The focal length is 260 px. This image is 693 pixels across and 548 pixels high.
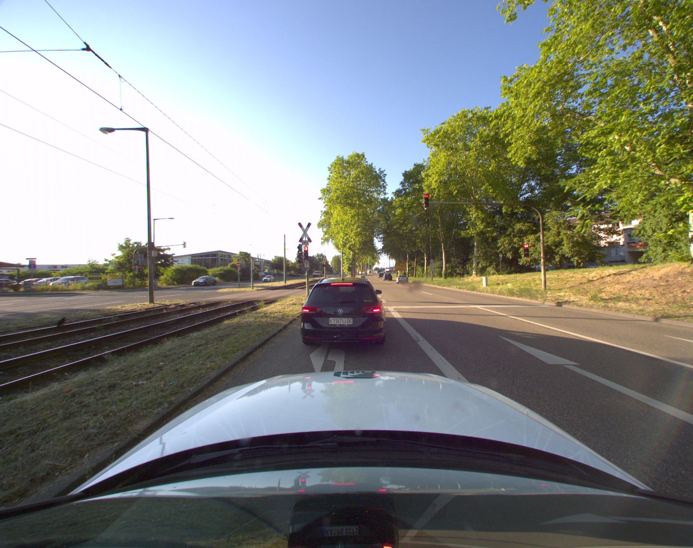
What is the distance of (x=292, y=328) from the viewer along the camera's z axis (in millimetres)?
7316

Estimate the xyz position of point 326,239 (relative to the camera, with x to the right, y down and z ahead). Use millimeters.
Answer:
(-6127, -7832, 62428)

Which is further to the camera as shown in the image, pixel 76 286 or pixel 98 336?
pixel 76 286

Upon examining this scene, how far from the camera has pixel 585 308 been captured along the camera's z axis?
10.3 metres

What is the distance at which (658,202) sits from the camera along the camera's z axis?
44.4ft

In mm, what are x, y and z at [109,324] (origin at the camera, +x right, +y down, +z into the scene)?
(-8094, 1724, 8666)

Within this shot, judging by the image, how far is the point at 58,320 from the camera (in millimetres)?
9354

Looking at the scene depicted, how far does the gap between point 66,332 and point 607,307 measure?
18640mm

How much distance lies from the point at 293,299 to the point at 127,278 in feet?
117

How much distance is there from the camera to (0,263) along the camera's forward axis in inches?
1168

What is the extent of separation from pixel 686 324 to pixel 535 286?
10404mm

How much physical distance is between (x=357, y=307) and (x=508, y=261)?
36.7 meters

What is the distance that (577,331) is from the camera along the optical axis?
6.51 metres

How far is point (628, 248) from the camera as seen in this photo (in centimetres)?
4070

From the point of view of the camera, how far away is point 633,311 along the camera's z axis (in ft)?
28.7

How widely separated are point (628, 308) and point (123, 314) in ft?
66.0

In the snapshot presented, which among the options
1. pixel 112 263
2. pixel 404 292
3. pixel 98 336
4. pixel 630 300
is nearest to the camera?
pixel 98 336

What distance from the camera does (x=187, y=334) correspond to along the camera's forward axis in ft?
20.9

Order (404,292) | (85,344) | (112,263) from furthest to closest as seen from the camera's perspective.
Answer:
(112,263) > (404,292) > (85,344)

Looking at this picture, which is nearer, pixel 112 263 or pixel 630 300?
pixel 630 300

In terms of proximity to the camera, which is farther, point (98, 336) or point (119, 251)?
point (119, 251)

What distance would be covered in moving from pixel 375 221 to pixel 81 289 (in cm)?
3757

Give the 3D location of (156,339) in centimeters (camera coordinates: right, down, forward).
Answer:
(-477, 162, 634)
